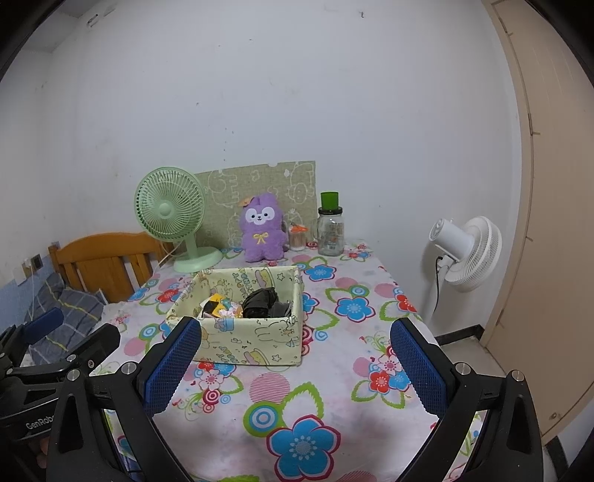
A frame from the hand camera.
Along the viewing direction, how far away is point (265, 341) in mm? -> 291
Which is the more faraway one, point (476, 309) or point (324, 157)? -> point (476, 309)
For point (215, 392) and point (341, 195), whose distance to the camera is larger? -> point (341, 195)
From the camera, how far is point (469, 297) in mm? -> 946
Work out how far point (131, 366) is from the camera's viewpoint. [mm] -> 63
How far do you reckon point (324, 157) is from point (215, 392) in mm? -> 702
